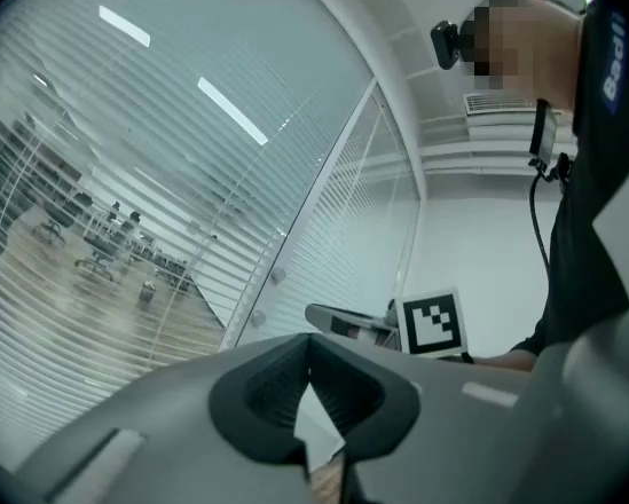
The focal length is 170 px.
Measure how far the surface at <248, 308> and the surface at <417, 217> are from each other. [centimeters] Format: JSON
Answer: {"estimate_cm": 147.2}
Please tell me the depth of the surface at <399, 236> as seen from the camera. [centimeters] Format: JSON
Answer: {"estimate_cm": 104.5}
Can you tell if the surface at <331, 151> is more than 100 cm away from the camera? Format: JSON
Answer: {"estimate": false}
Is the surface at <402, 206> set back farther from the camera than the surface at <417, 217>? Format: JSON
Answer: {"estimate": false}
